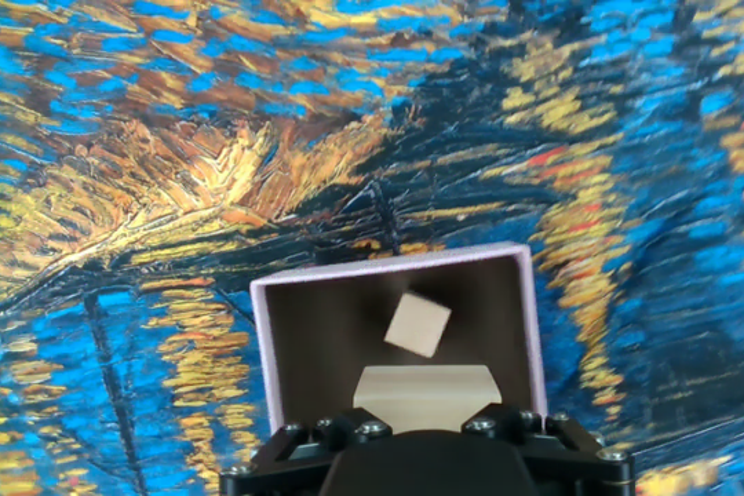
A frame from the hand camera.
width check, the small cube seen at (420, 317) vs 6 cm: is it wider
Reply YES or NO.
NO

